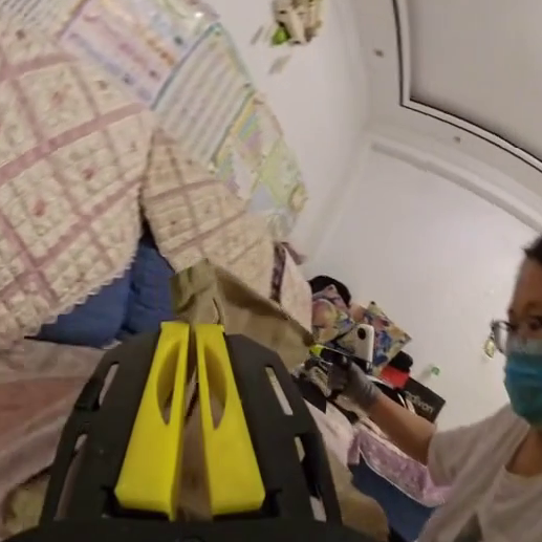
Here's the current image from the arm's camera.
Input: Estimate the camera's range to pixel 435,272. Measure in inches. Tell me briefly.
Output: 135.9 inches from the camera.
Input: Estimate the camera's range to pixel 98,153. Measure in inches. Tell me briefly.
Output: 24.4 inches from the camera.
Input: Estimate the camera's range to pixel 223,194. Measure in inches. Tell me briefly.
Output: 48.5 inches from the camera.
